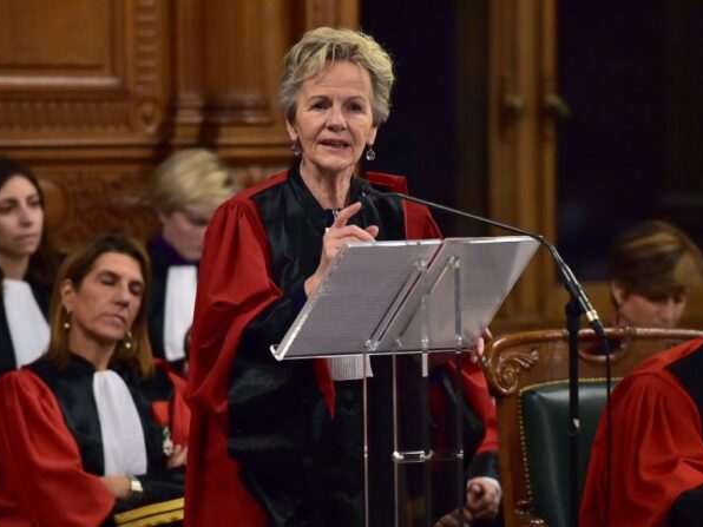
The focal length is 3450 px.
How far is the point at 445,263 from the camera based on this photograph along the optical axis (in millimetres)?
6360

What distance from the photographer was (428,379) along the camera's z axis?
6.74 m

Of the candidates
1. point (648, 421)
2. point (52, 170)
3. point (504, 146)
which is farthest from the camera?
point (504, 146)

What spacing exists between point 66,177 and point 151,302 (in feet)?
2.09

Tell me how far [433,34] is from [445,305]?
9223 mm

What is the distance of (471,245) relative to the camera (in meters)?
6.33

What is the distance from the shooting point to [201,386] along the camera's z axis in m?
7.03

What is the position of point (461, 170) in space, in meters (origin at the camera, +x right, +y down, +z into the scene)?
(0.49, -0.41, 15.20)

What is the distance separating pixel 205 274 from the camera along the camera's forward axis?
23.4 feet

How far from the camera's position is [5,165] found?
11272mm

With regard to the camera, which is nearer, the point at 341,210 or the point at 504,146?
the point at 341,210

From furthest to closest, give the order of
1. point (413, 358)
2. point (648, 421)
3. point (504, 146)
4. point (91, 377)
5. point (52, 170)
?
point (504, 146) > point (52, 170) > point (91, 377) > point (648, 421) > point (413, 358)

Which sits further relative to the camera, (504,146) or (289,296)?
(504,146)

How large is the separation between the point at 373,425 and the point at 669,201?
31.0ft

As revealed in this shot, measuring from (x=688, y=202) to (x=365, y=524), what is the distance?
9.24 m

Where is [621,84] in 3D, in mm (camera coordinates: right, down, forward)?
(1274, -847, 16283)

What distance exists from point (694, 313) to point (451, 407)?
25.7ft

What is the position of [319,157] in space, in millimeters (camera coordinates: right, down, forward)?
(-67, -219, 7117)

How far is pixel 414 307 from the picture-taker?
648 centimetres

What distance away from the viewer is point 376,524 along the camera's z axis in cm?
668

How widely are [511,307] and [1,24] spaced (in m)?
3.33

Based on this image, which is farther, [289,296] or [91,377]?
[91,377]

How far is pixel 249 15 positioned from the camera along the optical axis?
12.6 metres
